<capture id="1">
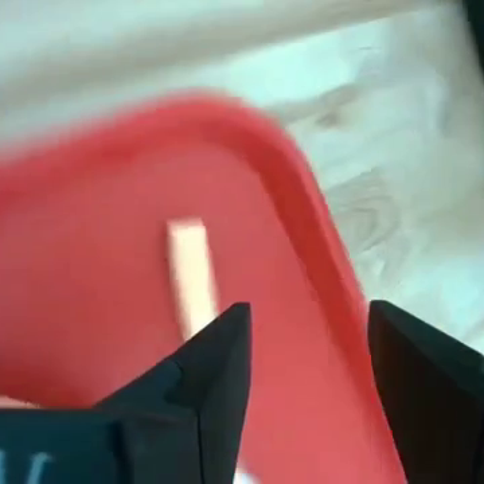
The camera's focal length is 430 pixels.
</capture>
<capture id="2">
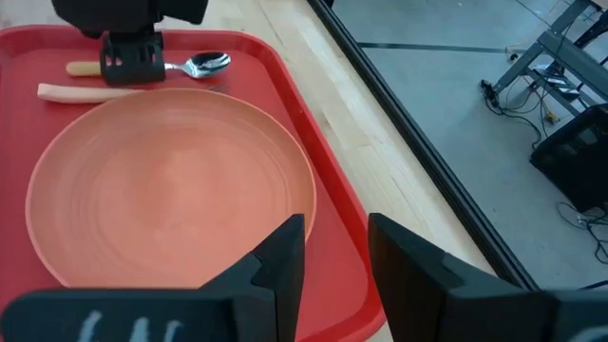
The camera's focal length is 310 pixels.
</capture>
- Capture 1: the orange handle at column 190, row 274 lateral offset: 5.1 centimeters left.
